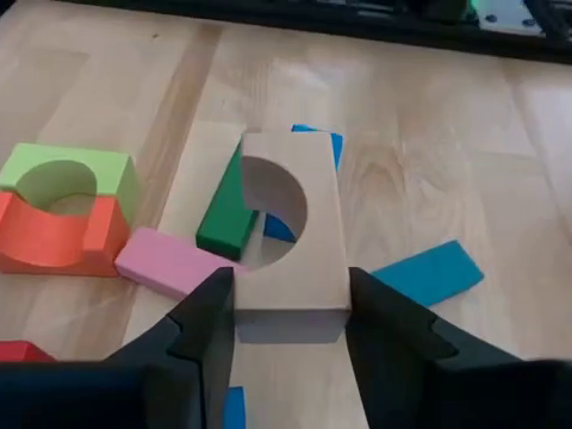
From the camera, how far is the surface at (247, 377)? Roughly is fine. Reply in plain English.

The scene depth at the surface at (247, 377) is 7 inches.

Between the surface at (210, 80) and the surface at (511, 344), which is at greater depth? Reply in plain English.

Of the surface at (210, 80) and the surface at (511, 344), the more distant from the viewpoint is the surface at (210, 80).

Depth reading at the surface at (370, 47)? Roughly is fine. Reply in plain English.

Looking through the camera, the surface at (370, 47) is about 13 inches away.

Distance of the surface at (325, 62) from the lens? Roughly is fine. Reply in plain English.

Along the camera's viewing axis, the surface at (325, 62) is 12 inches out.

